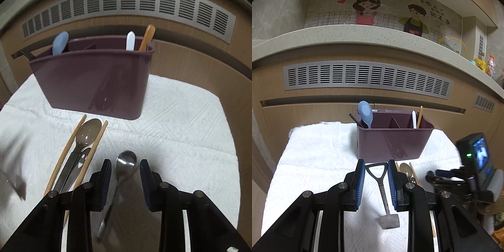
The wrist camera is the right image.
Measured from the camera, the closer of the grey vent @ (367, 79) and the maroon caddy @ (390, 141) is the maroon caddy.
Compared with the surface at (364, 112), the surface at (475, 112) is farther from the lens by 20cm.
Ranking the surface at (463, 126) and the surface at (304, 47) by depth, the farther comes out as the surface at (463, 126).
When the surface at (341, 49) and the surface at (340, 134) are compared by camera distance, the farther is the surface at (340, 134).
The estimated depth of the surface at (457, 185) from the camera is 15cm.
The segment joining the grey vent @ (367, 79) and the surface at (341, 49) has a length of 12cm.
